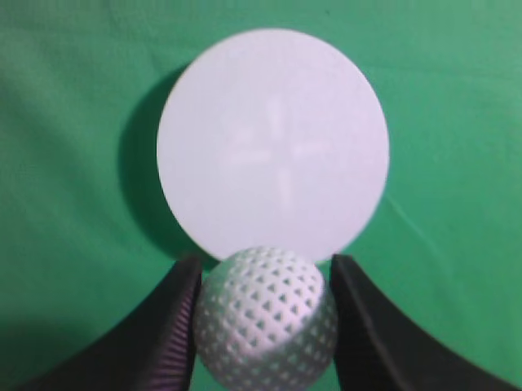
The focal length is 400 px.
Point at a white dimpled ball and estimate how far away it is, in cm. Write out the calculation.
Pixel: (265, 318)
Edge pixels: (196, 319), (336, 319)
Size in the image = 336 - 196 = 140 px
Physical size ≈ 3.4 cm
Distance = focal length · physical size / size in the image = 400 · 3.4 / 140 = 9.7 cm
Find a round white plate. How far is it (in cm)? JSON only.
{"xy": [273, 138], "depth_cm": 20.2}
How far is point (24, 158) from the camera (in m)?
0.204
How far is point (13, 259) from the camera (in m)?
0.204
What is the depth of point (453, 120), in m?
0.215
